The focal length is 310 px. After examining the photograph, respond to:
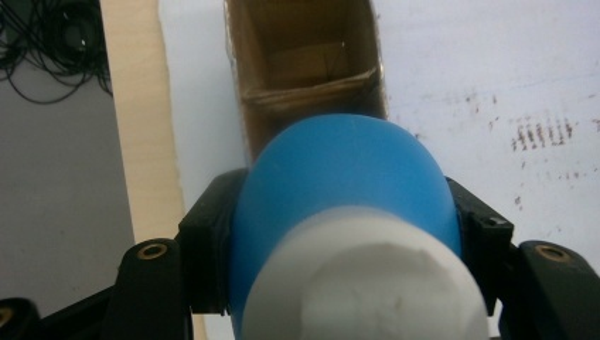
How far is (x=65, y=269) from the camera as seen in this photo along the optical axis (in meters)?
1.130

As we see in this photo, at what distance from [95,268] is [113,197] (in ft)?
0.904

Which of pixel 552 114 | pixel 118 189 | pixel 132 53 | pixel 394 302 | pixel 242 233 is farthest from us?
pixel 118 189

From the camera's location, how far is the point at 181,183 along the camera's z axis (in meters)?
0.405

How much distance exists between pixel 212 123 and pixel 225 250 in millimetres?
341

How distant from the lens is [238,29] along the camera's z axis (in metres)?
0.244

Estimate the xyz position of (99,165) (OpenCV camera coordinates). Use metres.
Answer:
(-0.729, -0.020, 1.108)

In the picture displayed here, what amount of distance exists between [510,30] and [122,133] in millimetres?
518

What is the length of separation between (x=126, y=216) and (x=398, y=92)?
3.527ft

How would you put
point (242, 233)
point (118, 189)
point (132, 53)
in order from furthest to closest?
point (118, 189) > point (132, 53) > point (242, 233)

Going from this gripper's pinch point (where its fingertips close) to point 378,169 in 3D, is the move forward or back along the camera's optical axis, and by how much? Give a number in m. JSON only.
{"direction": "back", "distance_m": 0.034}

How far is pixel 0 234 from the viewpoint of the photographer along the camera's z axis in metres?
1.141

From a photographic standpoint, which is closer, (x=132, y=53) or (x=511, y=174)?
(x=511, y=174)

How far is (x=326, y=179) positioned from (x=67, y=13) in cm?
142.6

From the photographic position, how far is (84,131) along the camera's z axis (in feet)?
3.642

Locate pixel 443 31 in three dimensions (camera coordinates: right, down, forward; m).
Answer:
(0.176, -0.170, 0.375)

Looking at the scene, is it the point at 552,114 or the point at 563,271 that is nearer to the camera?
the point at 563,271

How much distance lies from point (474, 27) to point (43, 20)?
4.548ft

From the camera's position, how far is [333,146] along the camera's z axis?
0.084m

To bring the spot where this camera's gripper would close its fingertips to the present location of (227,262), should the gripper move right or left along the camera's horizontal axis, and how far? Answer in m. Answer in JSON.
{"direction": "left", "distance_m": 0.029}

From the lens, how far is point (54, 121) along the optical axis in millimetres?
1118

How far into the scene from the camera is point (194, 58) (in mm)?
400

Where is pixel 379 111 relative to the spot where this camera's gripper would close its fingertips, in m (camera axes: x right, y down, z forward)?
(0.048, -0.050, 0.107)

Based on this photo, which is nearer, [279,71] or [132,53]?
[279,71]

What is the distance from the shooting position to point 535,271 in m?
0.065

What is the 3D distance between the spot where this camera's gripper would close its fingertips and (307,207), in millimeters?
41

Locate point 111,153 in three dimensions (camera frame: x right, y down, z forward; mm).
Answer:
(-684, -60, 1103)
